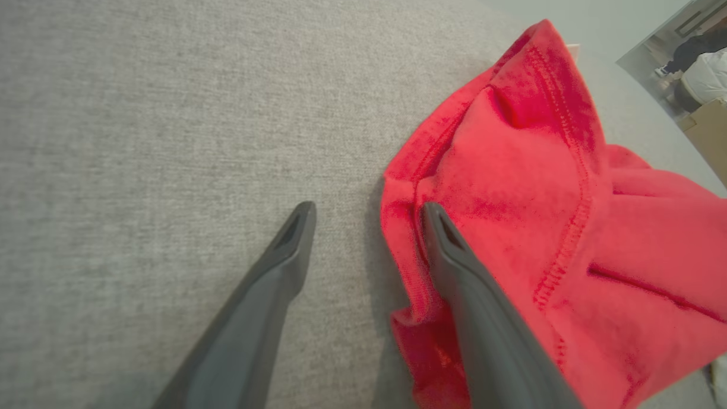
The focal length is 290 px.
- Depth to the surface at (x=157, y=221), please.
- I'd say 0.084 m.
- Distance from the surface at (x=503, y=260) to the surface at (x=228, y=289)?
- Estimated: 0.093 m.
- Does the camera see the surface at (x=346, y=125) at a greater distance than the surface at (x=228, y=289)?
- yes
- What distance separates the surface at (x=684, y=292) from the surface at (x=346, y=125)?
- Approximately 0.162 m.
